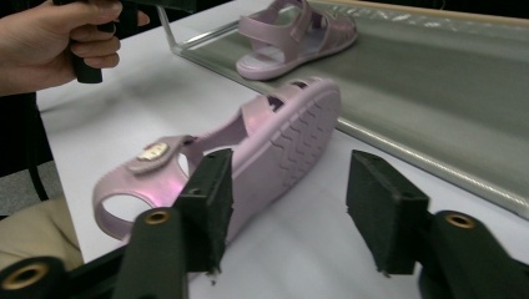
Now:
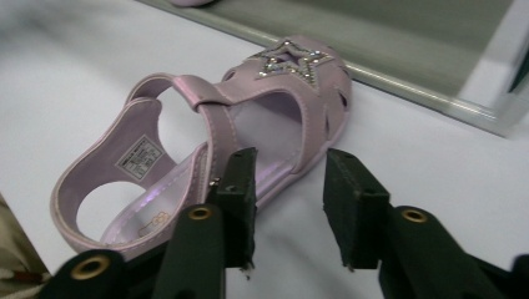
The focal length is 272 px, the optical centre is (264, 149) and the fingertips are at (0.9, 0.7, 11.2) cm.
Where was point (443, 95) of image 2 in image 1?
[518, 195]
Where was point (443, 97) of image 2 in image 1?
[518, 198]
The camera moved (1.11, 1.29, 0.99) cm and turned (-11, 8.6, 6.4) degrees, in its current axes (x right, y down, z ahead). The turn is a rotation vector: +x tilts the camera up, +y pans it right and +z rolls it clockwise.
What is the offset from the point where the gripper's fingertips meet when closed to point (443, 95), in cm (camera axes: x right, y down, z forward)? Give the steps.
Same point in image 1: (518, 195)
Lens distortion: small
Without the rotation = (518, 195) rotated by (11, -8.6, -6.4) degrees = (450, 117)
Shift in y = 117 - 95 = 22 px
Pixels from centre = 117 - 149 = -32 px
Depth = (focal length * move down - pixels from centre * move ahead) / shift = (272 * 1.29 - (-32) * 0.99) / 22 = (350.88 - (-31.68)) / 22 = 382.56 / 22 = 17.4 cm
Right of the camera: about 11.6 cm
Down from the camera: about -3.5 cm
From the fingertips = (right, down, depth) - fingertips = (11.6, -3.5, 17.4) - (0.9, 0.7, 11.2) = (10.7, -4.2, 6.2) cm
Between the fingers? no
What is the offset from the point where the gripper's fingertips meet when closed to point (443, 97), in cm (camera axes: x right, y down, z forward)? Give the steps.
Same point in image 1: (518, 198)
Lens distortion: small
Without the rotation = (518, 198) rotated by (11, -8.6, -6.4) degrees = (450, 120)
Shift in y = 120 - 97 = 23 px
Pixels from centre = 120 - 149 = -29 px
Depth = (focal length * move down - pixels from centre * move ahead) / shift = (272 * 1.29 - (-29) * 0.99) / 23 = (350.88 - (-28.71)) / 23 = 379.59 / 23 = 16.5 cm
Right of the camera = (x - centre x) * depth / focal length = (443 - 264) * 16.5 / 272 = 10.9 cm
Down from the camera = (y - centre y) * depth / focal length = (97 - 149) * 16.5 / 272 = -3.2 cm
From the fingertips = (right, down, depth) - fingertips = (10.9, -3.2, 16.5) - (0.9, 0.7, 11.2) = (10.0, -3.9, 5.3) cm
Between the fingers? no
